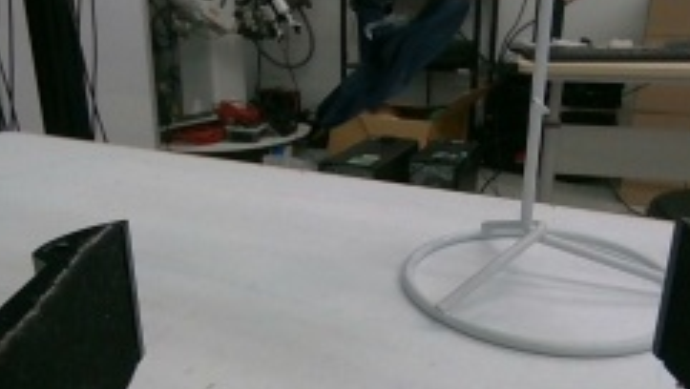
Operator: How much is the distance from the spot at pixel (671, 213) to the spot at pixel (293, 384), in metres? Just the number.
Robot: 1.06
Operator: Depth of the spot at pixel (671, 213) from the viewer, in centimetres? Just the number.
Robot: 110
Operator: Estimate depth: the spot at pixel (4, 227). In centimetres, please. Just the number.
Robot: 39
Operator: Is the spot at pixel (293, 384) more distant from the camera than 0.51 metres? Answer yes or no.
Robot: No.
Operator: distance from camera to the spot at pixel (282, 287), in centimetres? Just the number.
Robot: 31
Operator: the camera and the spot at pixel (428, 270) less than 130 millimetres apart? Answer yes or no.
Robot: No.
